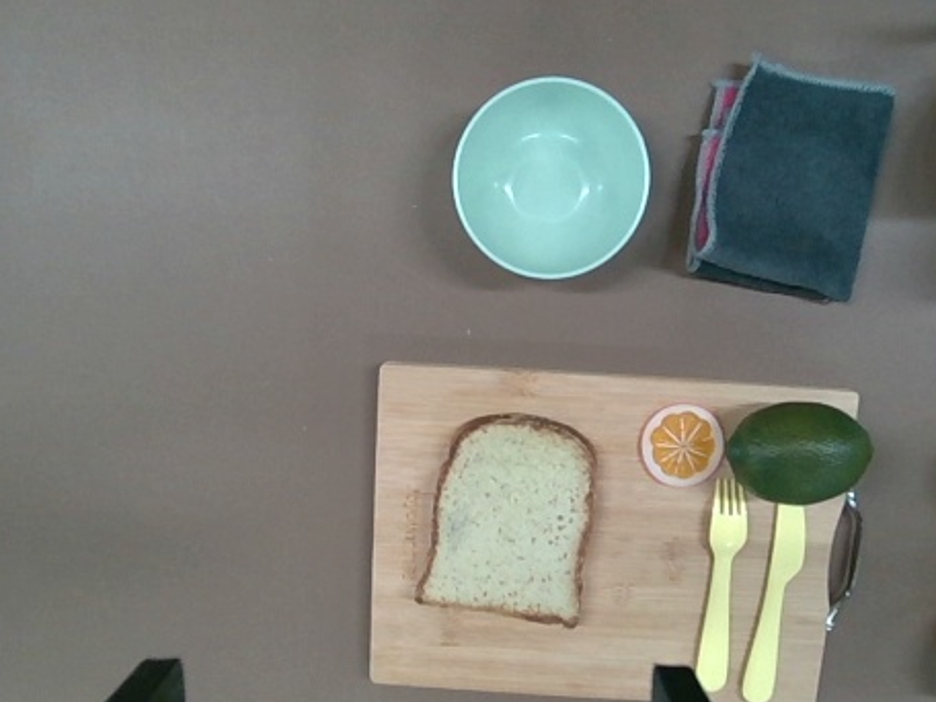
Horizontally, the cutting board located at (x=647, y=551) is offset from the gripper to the right.
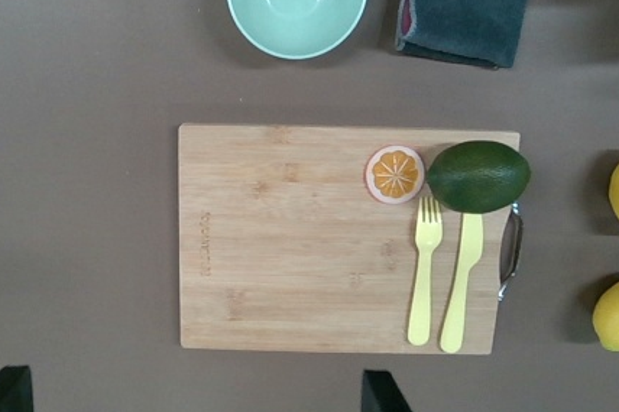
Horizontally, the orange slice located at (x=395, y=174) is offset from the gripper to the right.
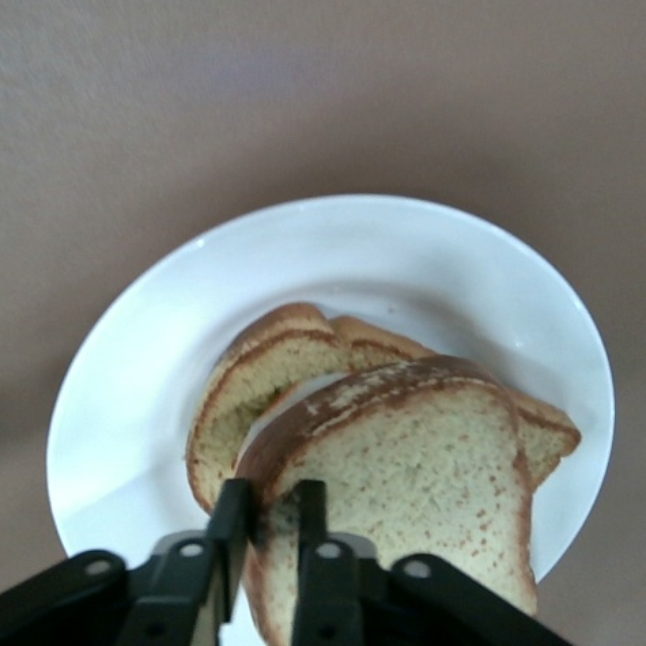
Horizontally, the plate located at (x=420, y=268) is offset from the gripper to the right.
